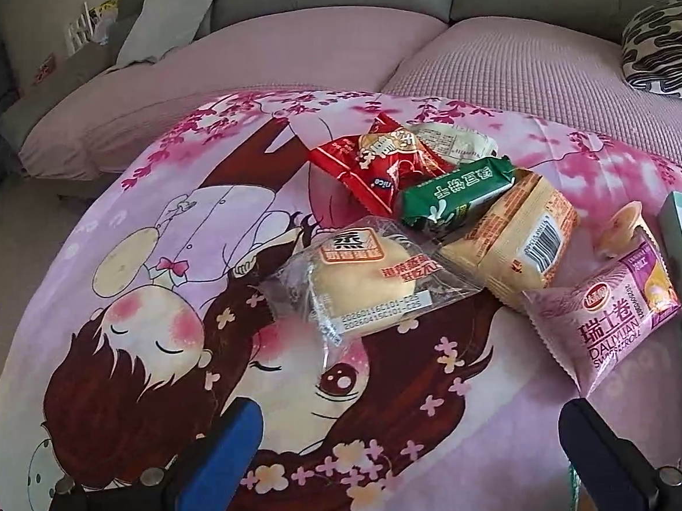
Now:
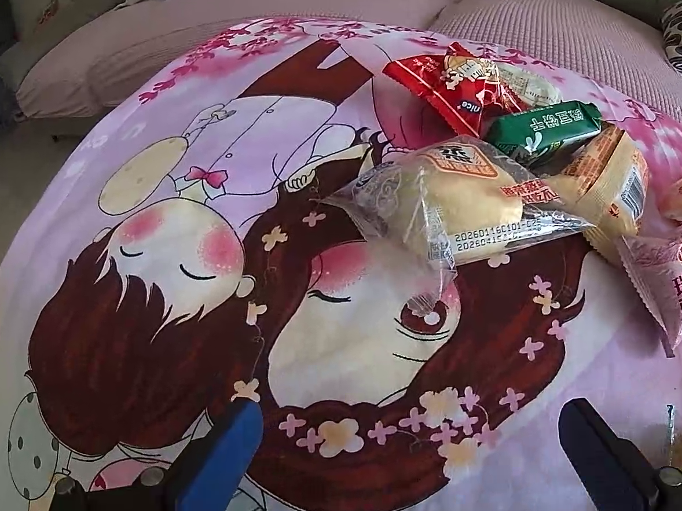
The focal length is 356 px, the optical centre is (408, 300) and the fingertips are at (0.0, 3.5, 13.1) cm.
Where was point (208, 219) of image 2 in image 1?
[175, 303]
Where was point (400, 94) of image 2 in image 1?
[327, 176]
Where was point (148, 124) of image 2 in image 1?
[129, 212]
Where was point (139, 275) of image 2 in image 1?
[126, 349]
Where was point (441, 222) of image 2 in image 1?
[327, 308]
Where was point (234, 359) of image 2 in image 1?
[196, 416]
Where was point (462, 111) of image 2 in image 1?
[376, 188]
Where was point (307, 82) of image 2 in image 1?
[254, 169]
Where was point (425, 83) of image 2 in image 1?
[344, 164]
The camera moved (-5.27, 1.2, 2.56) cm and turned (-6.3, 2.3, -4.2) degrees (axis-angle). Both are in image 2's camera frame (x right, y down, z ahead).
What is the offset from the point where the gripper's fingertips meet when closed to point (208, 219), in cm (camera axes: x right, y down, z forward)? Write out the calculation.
Match in image 1: (175, 303)
Lens distortion: too large to triangulate
Estimated depth ≈ 16.2 cm
Right of the camera ≈ -10.5 cm
Down from the camera ≈ -4.3 cm
Offset = (right, down, depth) − fingertips = (-10.5, -4.3, 16.2) − (0.0, 3.5, 13.1) = (-10.5, -7.8, 3.1) cm
Is that point where the fingertips would close? no
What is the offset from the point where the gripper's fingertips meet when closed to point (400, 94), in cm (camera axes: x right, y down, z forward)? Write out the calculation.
Match in image 1: (327, 176)
Lens distortion: large, but it mostly cancels out here
Without the rotation = (327, 176) rotated by (6.3, -2.3, 4.2) degrees = (319, 122)
Shift in x = 319 − 400 = -81 px
Pixels from centre = 319 − 408 = -89 px
Depth = (focal length × move right − pixels from centre × move ahead) ÷ shift = (356 × (-5.27) − (-89) × 2.56) ÷ (-81) = (-1876.12 − (-227.84)) ÷ (-81) = -1648.28 ÷ (-81) = 20.3 cm
Right of the camera ≈ -0.5 cm
Down from the camera ≈ -13.4 cm
Offset = (right, down, depth) − fingertips = (-0.5, -13.4, 20.3) − (0.0, 3.5, 13.1) = (-0.5, -16.9, 7.2) cm
Is that point where the fingertips would close? no
